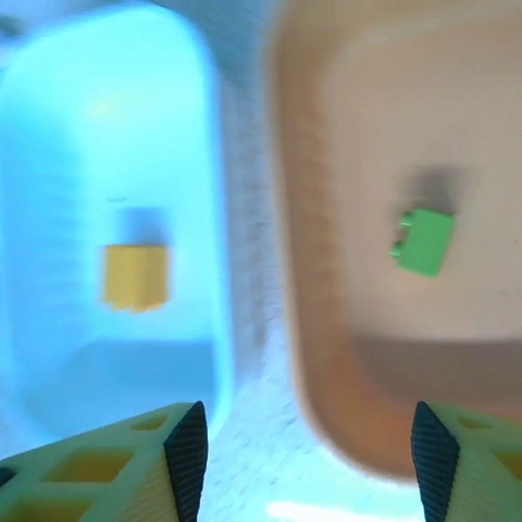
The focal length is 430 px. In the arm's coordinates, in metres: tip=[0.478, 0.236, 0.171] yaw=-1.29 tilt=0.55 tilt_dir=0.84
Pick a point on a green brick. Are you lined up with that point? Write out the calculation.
Green brick: pixel (423, 243)
Where the gripper would land: (393, 324)
Error right in the image ≈ 0.019 m
Error up in the image ≈ 0.045 m
Image right, in the arm's axes = (cos(yaw), sin(yaw)) = (cos(-1.29), sin(-1.29)) = (0.277, -0.961)
Image up, in the arm's axes = (-sin(yaw), cos(yaw)) = (0.961, 0.277)
Move = error right · image right + error up · image up = 0.019 · (0.277, -0.961) + 0.045 · (0.961, 0.277) = (0.049, -0.006) m
Target = tip + move = (0.478, 0.236) + (0.049, -0.006) = (0.527, 0.230) m
Length of the move = √(0.049² + (-0.006)²) = 0.049 m
Lined up (within 0.02 m)? 0.049 ≥ 0.02, so no
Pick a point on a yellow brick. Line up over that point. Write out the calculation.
Yellow brick: pixel (135, 277)
Where the gripper would land: (393, 324)
Error right in the image ≈ -0.155 m
Error up in the image ≈ 0.028 m
Image right, in the arm's axes = (cos(yaw), sin(yaw)) = (cos(-1.29), sin(-1.29)) = (0.277, -0.961)
Image up, in the arm's axes = (-sin(yaw), cos(yaw)) = (0.961, 0.277)
Move = error right · image right + error up · image up = -0.155 · (0.277, -0.961) + 0.028 · (0.961, 0.277) = (-0.016, 0.157) m
Target = tip + move = (0.478, 0.236) + (-0.016, 0.157) = (0.462, 0.393) m
Length of the move = √((-0.016)² + 0.157²) = 0.158 m
Lined up before the move (within 0.02 m)? 0.158 ≥ 0.02, so no
